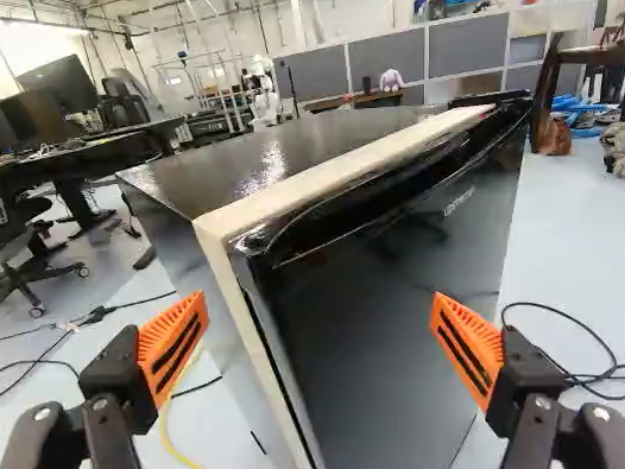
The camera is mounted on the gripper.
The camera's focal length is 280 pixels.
1. What's the depth of the point at 207,191 in this frame?
[A] 70.5cm
[B] 42.7cm
[C] 25.8cm
[C]
2. Is the point at 420,359 more remote from the camera than the point at 89,300?
[A] No
[B] Yes
[A]
3. Depth-wise, which is further back, the point at 509,413 or the point at 44,293?
[A] the point at 44,293
[B] the point at 509,413
[A]
4. How long would a straight line from the point at 207,191 to the point at 89,300 be?
[A] 372.4cm
[B] 186.4cm
[B]
5. The point at 317,226: less than 30cm from camera?
[A] No
[B] Yes
[B]
6. what is distance of the point at 256,88 to the camera
[A] 149.1cm
[B] 260.4cm
[C] 48.9cm
[D] 85.3cm
[B]
7. The point at 509,413 and the point at 420,359: distance?
[A] 25.1cm
[B] 11.5cm
[A]
